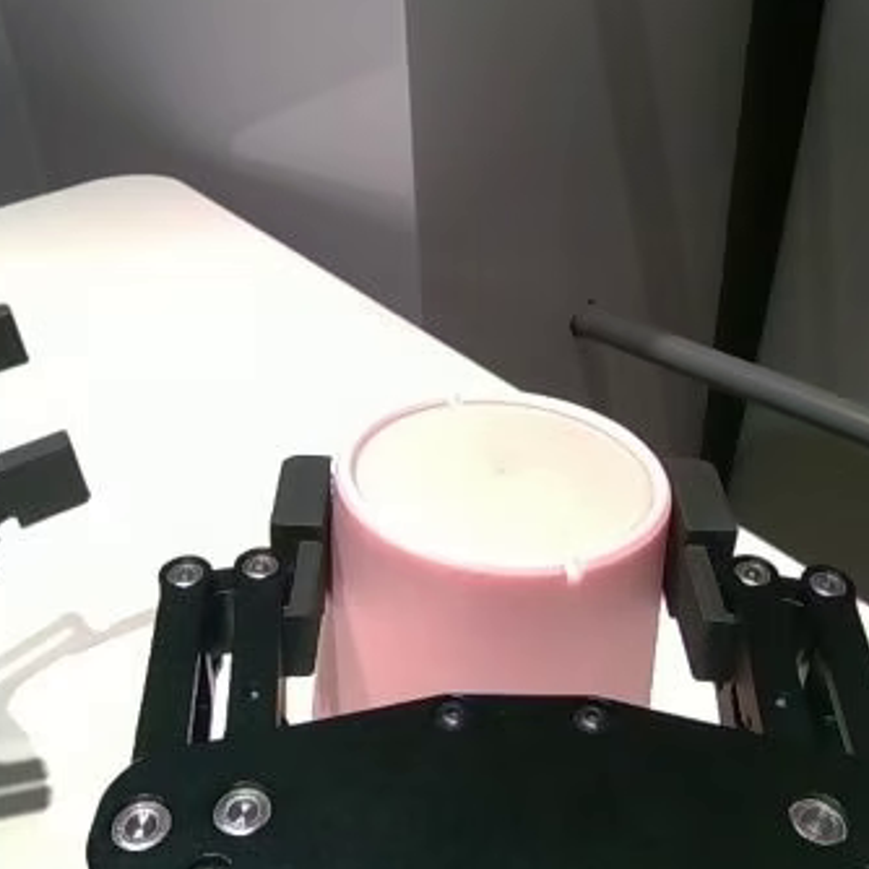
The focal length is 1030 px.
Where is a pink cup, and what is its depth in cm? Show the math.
Position in the image: (500, 519)
Edges: (334, 546), (658, 575)
Size in the image = sqrt((658 - 334)**2 + (575 - 546)**2) = 325 px
Actual size ~ 5.2 cm
Distance = focal length * actual size / size in the image = 1030 * 5.2 / 325 = 16.5 cm
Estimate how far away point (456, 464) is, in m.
0.178
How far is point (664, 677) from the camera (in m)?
0.339
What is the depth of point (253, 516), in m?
0.412
